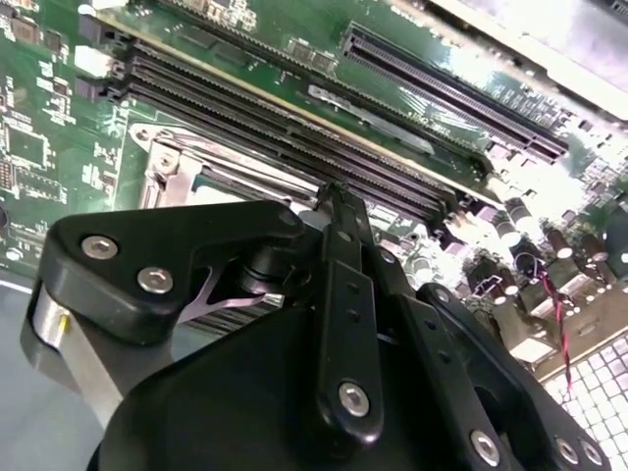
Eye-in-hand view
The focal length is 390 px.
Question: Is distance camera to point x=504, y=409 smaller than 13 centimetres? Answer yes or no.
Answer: Yes

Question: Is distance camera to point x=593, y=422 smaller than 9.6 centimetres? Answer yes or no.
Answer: No

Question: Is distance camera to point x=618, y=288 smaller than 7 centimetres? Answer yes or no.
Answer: No

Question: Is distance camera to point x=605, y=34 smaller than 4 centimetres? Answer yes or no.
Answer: No

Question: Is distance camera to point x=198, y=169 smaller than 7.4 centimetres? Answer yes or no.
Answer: No

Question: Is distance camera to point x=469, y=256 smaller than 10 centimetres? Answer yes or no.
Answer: No

